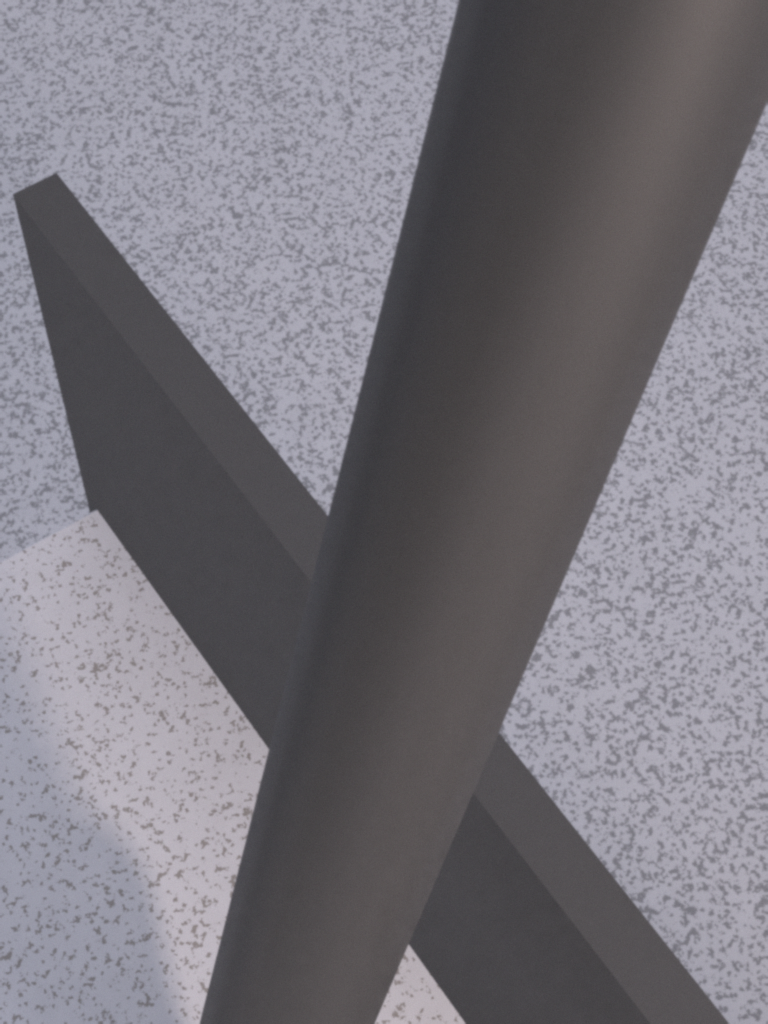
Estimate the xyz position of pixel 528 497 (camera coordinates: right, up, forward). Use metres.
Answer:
(0.025, 0.003, 0.359)

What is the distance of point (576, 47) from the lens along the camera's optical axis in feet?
0.92

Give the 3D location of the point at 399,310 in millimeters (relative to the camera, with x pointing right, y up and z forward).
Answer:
(3, 33, 344)

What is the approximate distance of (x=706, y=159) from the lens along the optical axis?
0.980ft

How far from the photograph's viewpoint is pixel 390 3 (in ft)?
7.54

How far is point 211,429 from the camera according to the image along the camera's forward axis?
765mm

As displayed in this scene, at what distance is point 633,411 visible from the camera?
1.173 ft

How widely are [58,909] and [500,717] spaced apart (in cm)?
49.8

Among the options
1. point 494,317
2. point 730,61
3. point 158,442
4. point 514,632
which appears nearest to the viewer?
point 730,61

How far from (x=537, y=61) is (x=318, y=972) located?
295 millimetres

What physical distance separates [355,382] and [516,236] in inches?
66.96

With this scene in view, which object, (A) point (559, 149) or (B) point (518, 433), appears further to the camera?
(B) point (518, 433)

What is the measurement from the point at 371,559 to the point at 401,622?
0.01 meters

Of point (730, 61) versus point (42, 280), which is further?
point (42, 280)

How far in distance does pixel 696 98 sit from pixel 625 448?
66.33 inches

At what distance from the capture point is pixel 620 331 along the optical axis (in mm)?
327

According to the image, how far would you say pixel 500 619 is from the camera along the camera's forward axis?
0.39m

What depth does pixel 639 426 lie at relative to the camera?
77.74 inches

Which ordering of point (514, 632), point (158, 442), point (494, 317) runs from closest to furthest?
point (494, 317), point (514, 632), point (158, 442)

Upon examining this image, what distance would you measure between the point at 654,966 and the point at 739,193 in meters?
1.58

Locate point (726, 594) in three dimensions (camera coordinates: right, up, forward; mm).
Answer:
(309, -74, 1870)

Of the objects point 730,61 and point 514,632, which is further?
point 514,632

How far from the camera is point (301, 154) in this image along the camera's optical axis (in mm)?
2174
